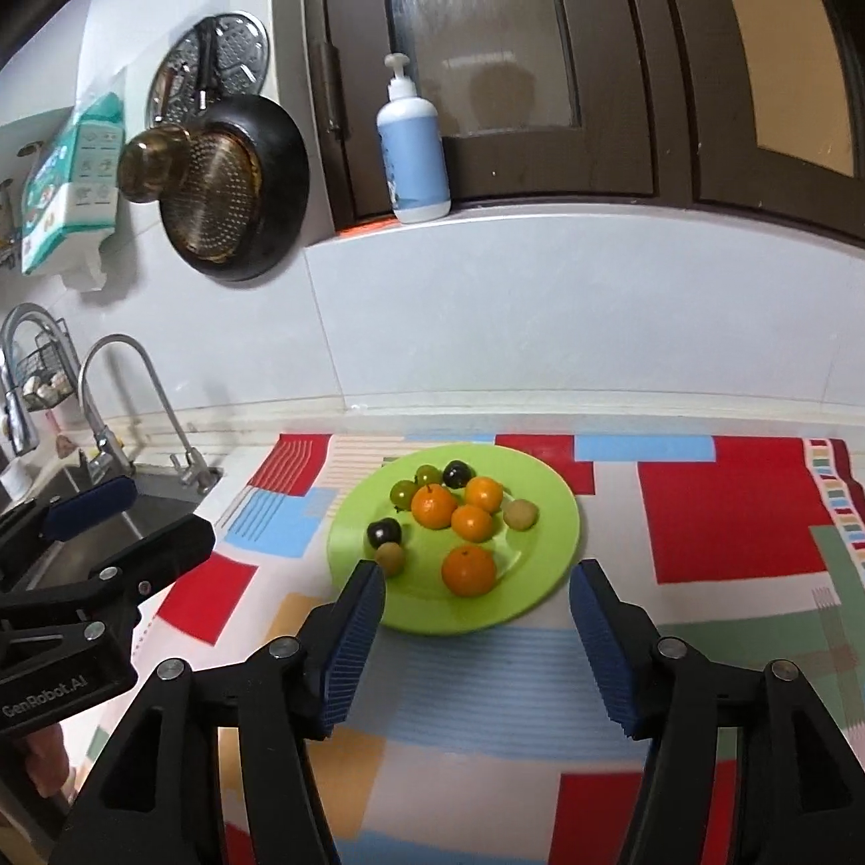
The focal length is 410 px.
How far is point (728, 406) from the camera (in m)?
0.388
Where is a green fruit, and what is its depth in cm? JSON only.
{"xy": [402, 491], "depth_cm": 37.6}
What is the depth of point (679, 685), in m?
0.062
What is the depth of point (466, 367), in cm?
42.8
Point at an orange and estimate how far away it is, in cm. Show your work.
Location: (469, 571)
Opposite edges: (441, 570), (496, 570)
Apparent size = 496 − 441 = 55 px
Real size ≈ 4.0 cm
Distance from the camera = focal length × real size ÷ apparent size = 410 × 4.0 ÷ 55 = 29.8 cm
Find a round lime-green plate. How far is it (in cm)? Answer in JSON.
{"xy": [531, 559], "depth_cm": 31.1}
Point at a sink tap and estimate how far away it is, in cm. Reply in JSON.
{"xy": [195, 472], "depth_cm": 46.6}
